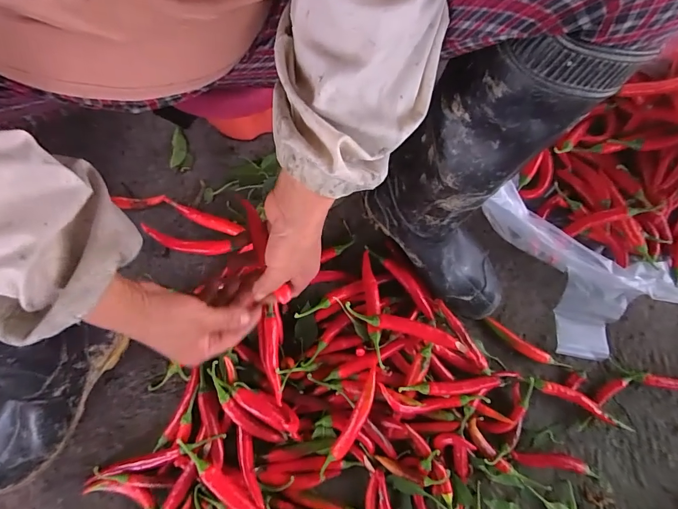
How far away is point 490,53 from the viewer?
30.1cm

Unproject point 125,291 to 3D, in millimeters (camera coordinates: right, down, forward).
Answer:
(-190, 33, 342)

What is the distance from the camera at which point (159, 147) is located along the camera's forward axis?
24.70 inches

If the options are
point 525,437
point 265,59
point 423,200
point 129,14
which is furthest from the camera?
point 525,437

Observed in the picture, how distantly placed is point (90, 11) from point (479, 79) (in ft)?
0.904

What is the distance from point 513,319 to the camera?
1.937 ft

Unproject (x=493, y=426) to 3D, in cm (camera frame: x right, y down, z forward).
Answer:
(21.0, 23.4, 52.3)

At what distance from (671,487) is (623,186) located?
42.7 cm

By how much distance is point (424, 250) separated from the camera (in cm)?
52.1

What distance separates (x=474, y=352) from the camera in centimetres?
52.5

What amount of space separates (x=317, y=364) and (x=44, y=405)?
33.5cm

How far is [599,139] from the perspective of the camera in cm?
62.4

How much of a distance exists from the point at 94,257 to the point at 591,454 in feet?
2.195

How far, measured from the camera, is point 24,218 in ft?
0.904

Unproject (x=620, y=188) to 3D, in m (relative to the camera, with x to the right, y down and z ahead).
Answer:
(0.426, -0.099, 0.581)

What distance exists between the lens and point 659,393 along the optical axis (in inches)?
22.92

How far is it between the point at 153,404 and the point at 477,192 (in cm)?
51.4

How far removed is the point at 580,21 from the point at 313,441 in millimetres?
524

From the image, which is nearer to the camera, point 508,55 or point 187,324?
point 508,55

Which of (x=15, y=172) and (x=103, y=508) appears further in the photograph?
(x=103, y=508)

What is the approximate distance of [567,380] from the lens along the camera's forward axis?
568mm

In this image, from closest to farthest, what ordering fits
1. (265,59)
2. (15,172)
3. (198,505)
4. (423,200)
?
(15,172) < (265,59) < (423,200) < (198,505)

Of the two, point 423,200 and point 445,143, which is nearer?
point 445,143
